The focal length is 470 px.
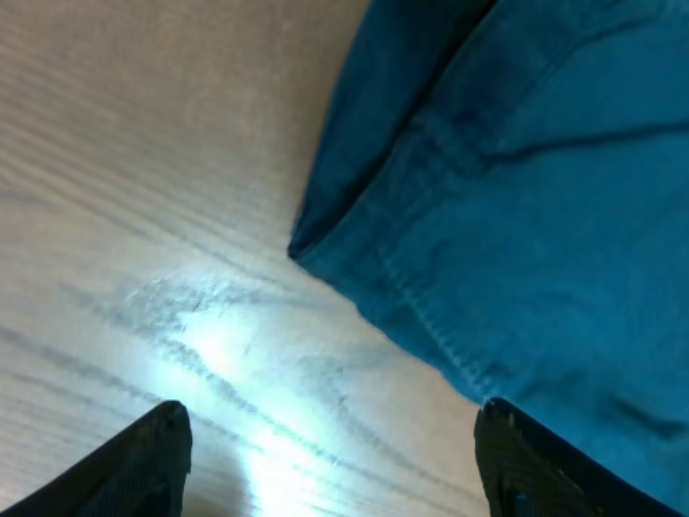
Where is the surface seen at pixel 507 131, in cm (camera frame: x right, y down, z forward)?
(7.8, -6.1, 22.5)

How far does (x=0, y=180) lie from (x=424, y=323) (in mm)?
211

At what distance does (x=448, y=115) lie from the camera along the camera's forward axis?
0.725ft

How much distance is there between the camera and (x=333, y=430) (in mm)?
245

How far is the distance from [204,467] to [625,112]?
278 millimetres

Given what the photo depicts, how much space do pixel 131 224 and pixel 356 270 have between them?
4.34 inches

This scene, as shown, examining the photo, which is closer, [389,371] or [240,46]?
[240,46]

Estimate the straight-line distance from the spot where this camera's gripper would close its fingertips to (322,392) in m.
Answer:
0.151

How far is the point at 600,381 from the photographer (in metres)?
0.247

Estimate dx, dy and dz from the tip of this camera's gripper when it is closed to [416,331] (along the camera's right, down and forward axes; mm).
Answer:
(38, 1, 131)

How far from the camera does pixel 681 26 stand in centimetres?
22.6

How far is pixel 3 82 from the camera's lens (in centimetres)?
20.7

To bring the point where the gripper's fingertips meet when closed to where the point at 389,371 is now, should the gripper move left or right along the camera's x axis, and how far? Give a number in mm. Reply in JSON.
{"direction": "right", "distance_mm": 26}

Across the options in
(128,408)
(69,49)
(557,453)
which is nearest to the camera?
(557,453)

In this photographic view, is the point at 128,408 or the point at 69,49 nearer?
the point at 69,49

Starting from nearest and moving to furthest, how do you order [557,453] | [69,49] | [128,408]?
[557,453]
[69,49]
[128,408]

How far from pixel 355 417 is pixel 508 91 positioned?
0.180 m

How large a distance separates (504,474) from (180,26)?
22.0 cm

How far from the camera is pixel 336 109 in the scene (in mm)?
221

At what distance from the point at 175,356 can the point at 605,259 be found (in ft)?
0.733

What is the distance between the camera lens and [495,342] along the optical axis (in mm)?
235

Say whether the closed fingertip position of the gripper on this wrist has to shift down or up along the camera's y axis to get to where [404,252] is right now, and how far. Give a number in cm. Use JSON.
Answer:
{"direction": "up", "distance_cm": 3.7}

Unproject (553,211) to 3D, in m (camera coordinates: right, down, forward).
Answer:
(0.104, -0.023, 0.233)

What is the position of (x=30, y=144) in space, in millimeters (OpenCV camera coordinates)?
(-146, -53, 212)

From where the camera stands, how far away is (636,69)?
227 mm

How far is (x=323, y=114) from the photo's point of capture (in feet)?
0.733

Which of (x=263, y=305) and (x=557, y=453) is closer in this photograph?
(x=557, y=453)
